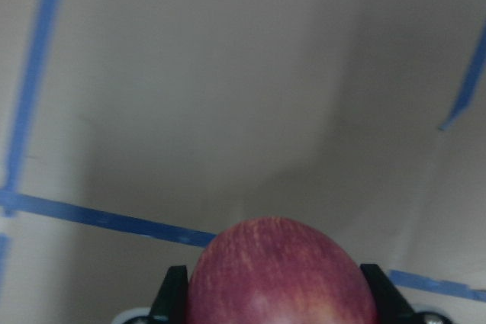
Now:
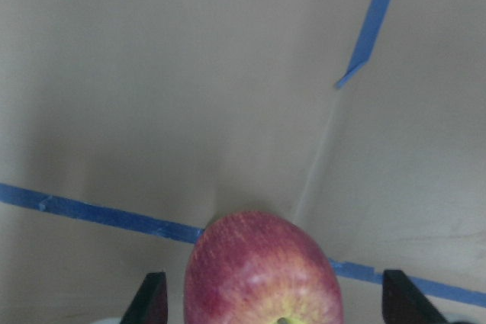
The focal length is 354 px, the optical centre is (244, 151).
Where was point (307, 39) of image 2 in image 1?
[415, 89]
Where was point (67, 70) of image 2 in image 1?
[215, 124]
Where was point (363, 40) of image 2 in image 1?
[464, 88]
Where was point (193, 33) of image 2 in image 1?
[319, 88]
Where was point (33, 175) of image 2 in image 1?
[183, 212]
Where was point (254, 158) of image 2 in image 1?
[367, 192]
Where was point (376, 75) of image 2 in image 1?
[475, 117]
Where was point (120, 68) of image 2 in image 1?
[258, 121]
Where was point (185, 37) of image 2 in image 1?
[313, 93]
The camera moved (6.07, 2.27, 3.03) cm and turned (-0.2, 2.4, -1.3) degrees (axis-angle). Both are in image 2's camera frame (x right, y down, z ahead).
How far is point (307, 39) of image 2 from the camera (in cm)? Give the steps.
Same point in image 1: (415, 89)
Lens distortion: small
Without the rotation = (415, 89) rotated by (0.2, -2.4, 1.3) degrees = (398, 93)
Parallax in x = 398 - 307 = 91 px
Pixels from centre = 398 - 244 = 154 px
Depth = (focal length * move right - pixels from centre * move ahead) / parallax = (354 * 6.07 - 154 * 3.03) / 91 = (2148.78 - 466.62) / 91 = 1682.16 / 91 = 18.5 cm
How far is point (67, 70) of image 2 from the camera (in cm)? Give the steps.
Same point in image 1: (215, 124)
Lens distortion: small
Without the rotation = (215, 124) rotated by (0.2, -2.4, 1.3) degrees = (201, 122)
Parallax in x = 201 - 67 = 134 px
Pixels from centre = 201 - 244 = -43 px
Depth = (focal length * move right - pixels from centre * move ahead) / parallax = (354 * 6.07 - (-43) * 3.03) / 134 = (2148.78 - (-130.29)) / 134 = 2279.07 / 134 = 17.0 cm
